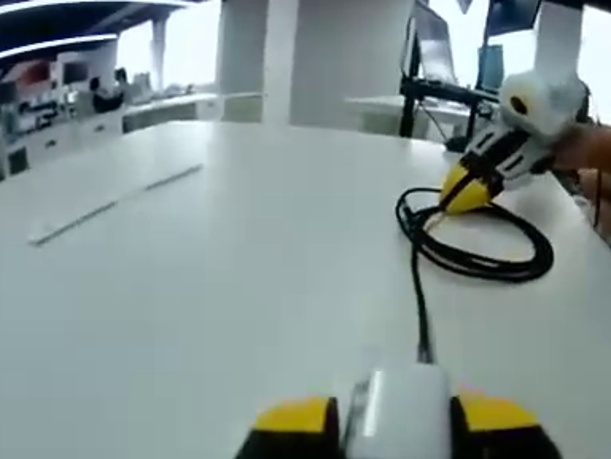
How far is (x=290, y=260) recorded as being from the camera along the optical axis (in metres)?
0.260

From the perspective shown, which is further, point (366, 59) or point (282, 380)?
point (366, 59)

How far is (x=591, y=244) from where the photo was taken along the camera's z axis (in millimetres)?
272

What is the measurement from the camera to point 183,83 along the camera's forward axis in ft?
17.486

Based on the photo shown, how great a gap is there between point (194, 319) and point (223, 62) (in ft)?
15.991

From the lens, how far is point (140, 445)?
115 millimetres

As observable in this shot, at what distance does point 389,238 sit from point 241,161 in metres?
0.339

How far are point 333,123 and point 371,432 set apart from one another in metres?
5.364

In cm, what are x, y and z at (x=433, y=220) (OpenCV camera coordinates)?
(13.0, -1.0, 32.5)

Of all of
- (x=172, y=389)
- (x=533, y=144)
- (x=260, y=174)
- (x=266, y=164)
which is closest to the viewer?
(x=172, y=389)

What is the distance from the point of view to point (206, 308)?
208 millimetres

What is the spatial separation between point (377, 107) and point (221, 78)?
2.992m

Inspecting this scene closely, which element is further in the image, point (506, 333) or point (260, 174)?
point (260, 174)

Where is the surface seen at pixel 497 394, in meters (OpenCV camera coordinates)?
(0.091, 0.083, 0.131)

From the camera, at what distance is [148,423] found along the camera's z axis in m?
0.127

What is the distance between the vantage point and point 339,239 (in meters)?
0.291

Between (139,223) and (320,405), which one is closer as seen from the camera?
(320,405)

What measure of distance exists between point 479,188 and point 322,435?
0.298 meters

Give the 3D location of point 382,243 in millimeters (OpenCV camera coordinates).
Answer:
(67, 12, 285)

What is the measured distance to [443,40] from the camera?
87.9 centimetres

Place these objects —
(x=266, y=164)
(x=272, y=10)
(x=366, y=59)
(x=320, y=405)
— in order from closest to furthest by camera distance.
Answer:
(x=320, y=405)
(x=266, y=164)
(x=272, y=10)
(x=366, y=59)

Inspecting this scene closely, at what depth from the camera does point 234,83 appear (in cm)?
429.3

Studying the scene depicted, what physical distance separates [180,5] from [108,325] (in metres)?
6.633
